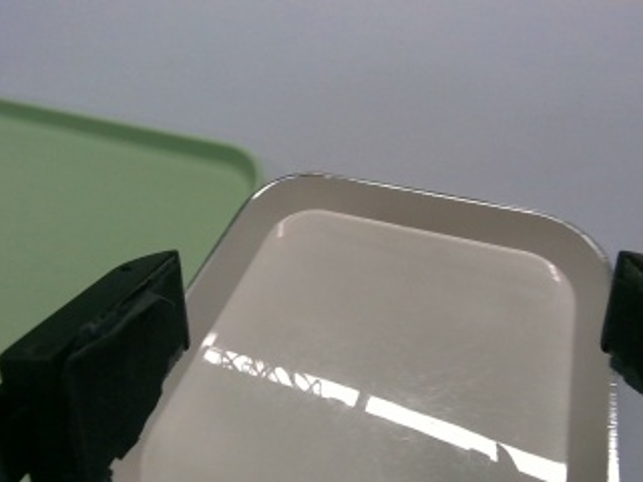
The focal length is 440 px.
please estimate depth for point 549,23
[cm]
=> approximately 29.3 cm
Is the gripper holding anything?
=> No, its fingers are wide apart and don't appear to be gripping anything.
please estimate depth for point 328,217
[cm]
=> approximately 21.0 cm
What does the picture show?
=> An empty, shiny metal tray sits beside a green tray on a pale grey surface, with dark gripper fingers at the left and right edges.
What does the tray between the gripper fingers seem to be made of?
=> Shiny metal
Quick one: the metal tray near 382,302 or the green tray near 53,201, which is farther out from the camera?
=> the green tray
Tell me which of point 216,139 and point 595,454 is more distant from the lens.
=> point 216,139
